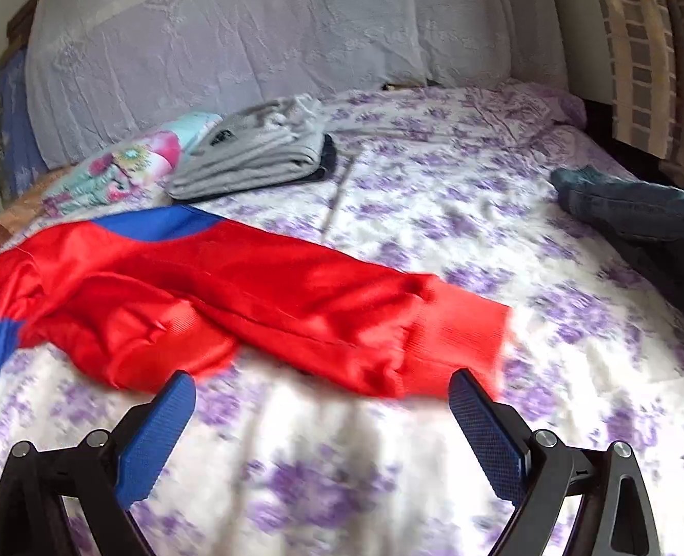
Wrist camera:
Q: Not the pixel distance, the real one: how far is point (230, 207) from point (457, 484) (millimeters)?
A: 407 millimetres
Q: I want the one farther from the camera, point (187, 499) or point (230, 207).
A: point (230, 207)
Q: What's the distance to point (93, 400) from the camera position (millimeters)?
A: 144 millimetres
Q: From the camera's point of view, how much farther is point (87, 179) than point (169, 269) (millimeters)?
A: 312 millimetres
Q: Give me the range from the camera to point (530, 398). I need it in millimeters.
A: 134 millimetres
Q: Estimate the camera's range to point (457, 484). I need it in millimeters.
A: 106 millimetres
